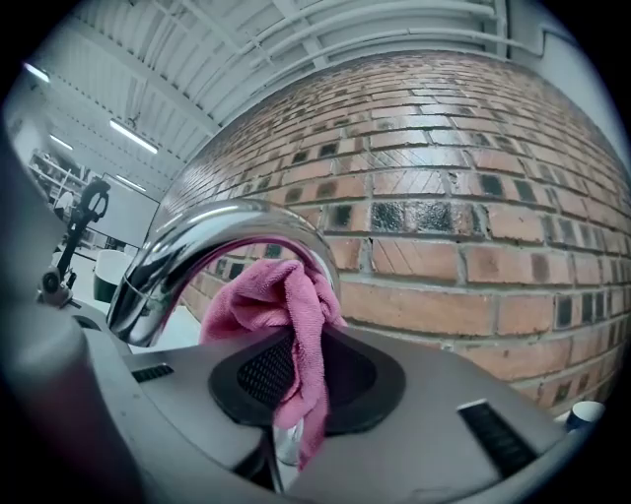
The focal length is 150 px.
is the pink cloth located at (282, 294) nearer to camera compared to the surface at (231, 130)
yes
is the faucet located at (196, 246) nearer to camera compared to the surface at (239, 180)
yes
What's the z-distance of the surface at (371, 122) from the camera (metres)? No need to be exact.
Roughly 0.27 metres from the viewpoint.
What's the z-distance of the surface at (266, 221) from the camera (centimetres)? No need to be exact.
That's 7 centimetres.
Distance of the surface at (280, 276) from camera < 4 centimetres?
no
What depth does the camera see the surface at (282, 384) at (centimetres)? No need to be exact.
Estimated at 8 centimetres.
